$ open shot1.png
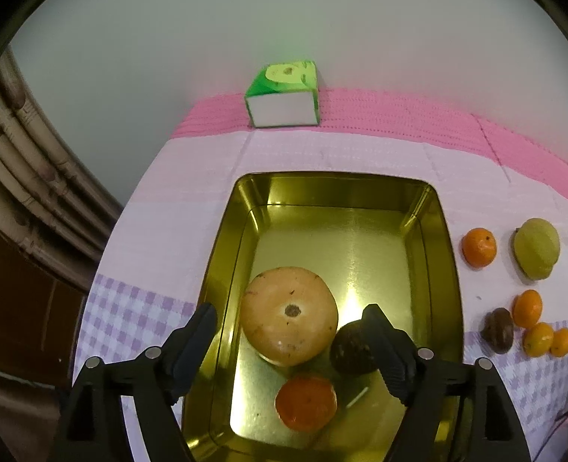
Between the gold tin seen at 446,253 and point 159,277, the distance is 26.1cm.
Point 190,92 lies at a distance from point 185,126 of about 11.2cm.
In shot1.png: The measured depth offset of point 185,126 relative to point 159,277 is 15.3cm.
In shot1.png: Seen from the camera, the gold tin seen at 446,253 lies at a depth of 14.0cm.
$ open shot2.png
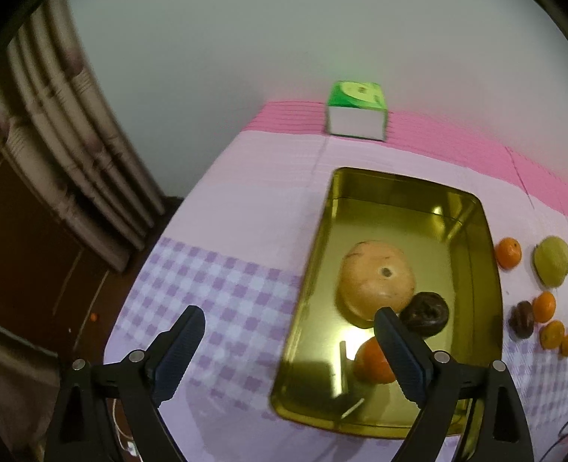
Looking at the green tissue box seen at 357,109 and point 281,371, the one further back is the green tissue box seen at 357,109.
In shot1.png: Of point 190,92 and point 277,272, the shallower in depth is point 277,272.
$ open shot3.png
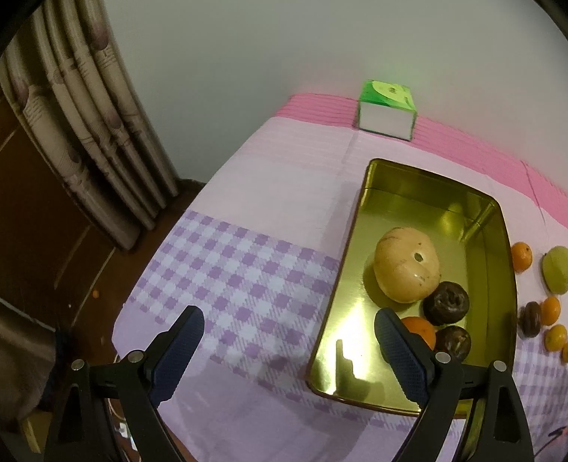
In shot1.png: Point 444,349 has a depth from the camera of 12.0cm.
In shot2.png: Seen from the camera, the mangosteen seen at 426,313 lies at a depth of 15.4cm.
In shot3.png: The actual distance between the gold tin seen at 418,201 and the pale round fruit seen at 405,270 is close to 13.9cm.
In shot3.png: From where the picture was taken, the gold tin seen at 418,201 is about 24.9cm away.
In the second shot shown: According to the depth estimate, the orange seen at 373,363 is 13.5cm from the camera.
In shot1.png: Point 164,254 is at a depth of 22.3cm.
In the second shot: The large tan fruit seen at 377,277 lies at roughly 15.7cm from the camera.
